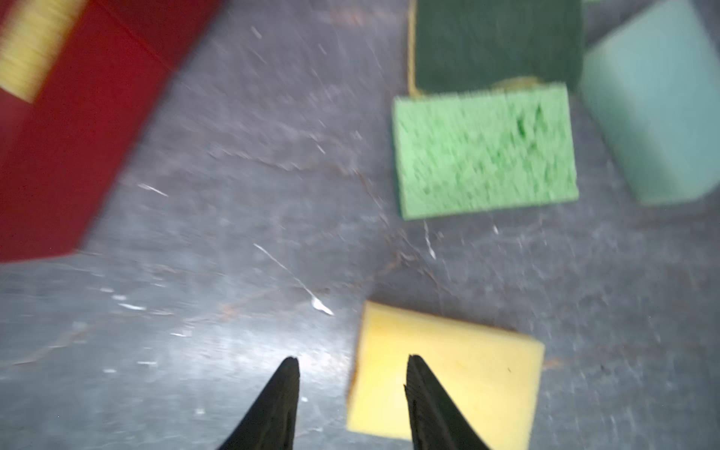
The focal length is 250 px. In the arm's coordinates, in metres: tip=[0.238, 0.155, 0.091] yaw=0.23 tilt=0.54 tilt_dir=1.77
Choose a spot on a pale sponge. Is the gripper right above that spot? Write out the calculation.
Pale sponge: at (483, 361)
Going straight down, the gripper lands at: (352, 311)
Gap right in the picture: about 0.081 m
Gap up in the picture: about -0.023 m
Picture right, in the arm's axes = (cos(yaw), sin(yaw)) = (cos(0.23), sin(0.23)) = (0.974, 0.228)
Picture up, in the arm's axes = (-sin(yaw), cos(yaw)) = (-0.228, 0.974)
Move = gap right * picture right + gap up * picture up = 0.081 * (0.974, 0.228) + (-0.023) * (-0.228, 0.974) = (0.084, -0.004) m
Goal = tip + move = (0.238, 0.155) + (0.084, -0.004) = (0.322, 0.151) m
Distance to move = sqrt(0.084^2 + (-0.004)^2) = 0.084 m
Lined up (within 0.02 m)? 0.084 >= 0.02, so no
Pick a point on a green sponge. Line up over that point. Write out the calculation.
Green sponge: at (483, 147)
Going straight down, the gripper lands at: (352, 311)
Gap right in the picture: about 0.083 m
Gap up in the picture: about 0.102 m
Picture right, in the arm's axes = (cos(yaw), sin(yaw)) = (cos(0.23), sin(0.23)) = (0.974, 0.228)
Picture up, in the arm's axes = (-sin(yaw), cos(yaw)) = (-0.228, 0.974)
Move = gap right * picture right + gap up * picture up = 0.083 * (0.974, 0.228) + 0.102 * (-0.228, 0.974) = (0.058, 0.118) m
Goal = tip + move = (0.238, 0.155) + (0.058, 0.118) = (0.296, 0.273) m
Distance to move = sqrt(0.058^2 + 0.118^2) = 0.131 m
Already lined up (within 0.02 m)? 0.131 >= 0.02, so no
